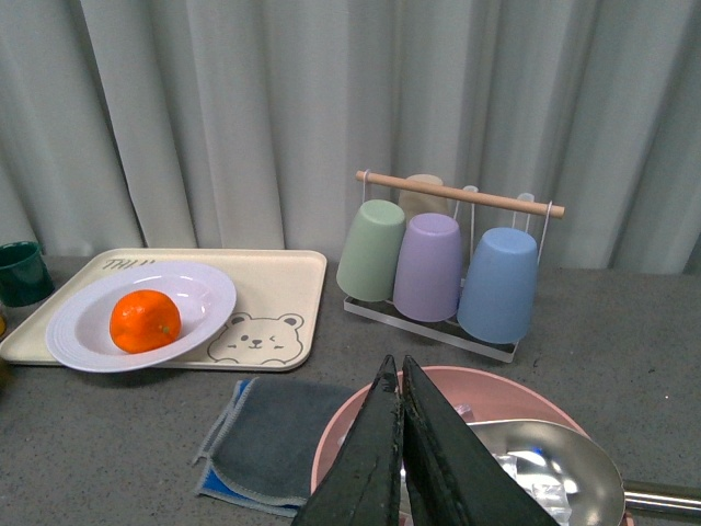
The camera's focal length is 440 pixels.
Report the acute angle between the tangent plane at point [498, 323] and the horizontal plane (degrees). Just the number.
85
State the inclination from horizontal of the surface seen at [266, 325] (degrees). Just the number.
1
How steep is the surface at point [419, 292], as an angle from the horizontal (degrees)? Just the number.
86
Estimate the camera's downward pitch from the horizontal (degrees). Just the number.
30
